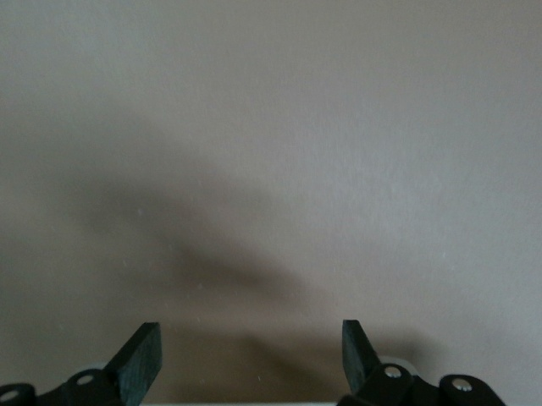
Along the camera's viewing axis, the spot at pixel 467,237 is 0.22 m out.
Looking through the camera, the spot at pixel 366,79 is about 0.21 m away.
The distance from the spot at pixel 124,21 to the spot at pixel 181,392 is 0.25 m.
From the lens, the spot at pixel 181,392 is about 0.23 m away.
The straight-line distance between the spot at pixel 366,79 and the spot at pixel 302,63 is 0.04 m.
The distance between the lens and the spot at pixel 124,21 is 0.20 m.
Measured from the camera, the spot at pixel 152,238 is 0.21 m away.
